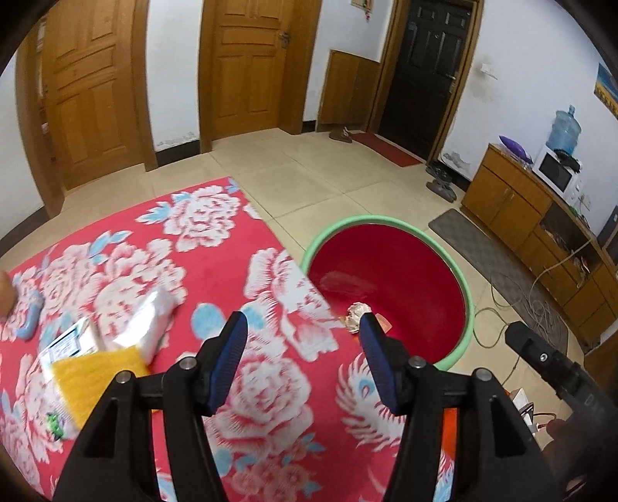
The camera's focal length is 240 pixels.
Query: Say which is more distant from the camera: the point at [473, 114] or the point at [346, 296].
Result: the point at [473, 114]
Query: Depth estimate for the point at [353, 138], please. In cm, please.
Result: 221.1 cm
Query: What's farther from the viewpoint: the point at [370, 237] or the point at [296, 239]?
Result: the point at [296, 239]
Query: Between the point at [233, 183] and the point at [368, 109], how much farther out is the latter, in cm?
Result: 192.2 cm
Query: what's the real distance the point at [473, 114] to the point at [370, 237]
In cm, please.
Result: 213.9 cm
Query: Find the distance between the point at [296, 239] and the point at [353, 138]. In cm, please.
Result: 169.3 cm
